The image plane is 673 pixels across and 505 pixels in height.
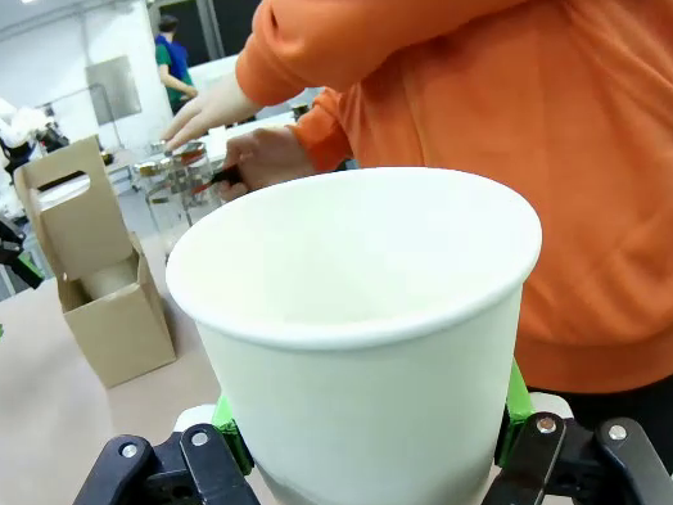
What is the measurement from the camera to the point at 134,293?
1.299ft

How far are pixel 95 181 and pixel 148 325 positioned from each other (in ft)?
0.521

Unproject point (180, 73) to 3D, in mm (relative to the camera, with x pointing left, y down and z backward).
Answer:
(1412, -1597, -3843)

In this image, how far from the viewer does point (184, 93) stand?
384.1 cm

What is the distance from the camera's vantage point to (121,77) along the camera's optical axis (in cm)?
542.7

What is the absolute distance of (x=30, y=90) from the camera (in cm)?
478.4

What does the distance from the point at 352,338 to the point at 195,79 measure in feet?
16.218

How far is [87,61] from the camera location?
511.5 cm

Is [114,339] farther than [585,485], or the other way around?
[114,339]

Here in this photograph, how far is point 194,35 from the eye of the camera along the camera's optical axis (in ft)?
18.816

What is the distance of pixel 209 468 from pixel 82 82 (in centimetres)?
643.5

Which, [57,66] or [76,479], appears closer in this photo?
[76,479]

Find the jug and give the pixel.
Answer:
(172, 198)

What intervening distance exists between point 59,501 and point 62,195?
29.4 cm

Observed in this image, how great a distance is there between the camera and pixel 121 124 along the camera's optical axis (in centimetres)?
559.9

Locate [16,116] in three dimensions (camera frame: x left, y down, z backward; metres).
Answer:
(1.507, -0.626, -1.763)

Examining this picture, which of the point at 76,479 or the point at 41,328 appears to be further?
the point at 41,328

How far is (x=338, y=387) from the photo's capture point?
0.236 ft
